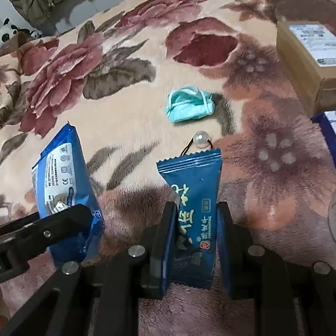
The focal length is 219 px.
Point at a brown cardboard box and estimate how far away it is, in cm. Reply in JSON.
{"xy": [321, 63], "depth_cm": 23.0}
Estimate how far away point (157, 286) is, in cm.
6.5
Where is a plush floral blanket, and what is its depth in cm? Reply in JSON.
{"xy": [126, 99], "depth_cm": 42.6}
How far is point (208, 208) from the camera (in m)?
0.108
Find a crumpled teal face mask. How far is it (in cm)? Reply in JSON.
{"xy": [191, 106], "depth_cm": 32.4}
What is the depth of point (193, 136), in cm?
30.7
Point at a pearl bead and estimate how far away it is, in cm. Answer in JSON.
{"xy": [201, 141], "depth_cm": 30.0}
